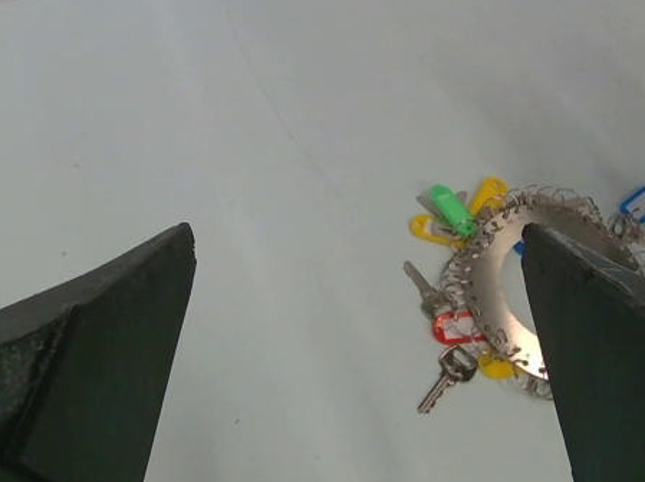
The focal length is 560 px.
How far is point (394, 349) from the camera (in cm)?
39.2
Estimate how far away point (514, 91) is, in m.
0.539
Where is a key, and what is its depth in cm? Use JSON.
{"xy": [458, 366], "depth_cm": 38.6}
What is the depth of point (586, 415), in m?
0.109
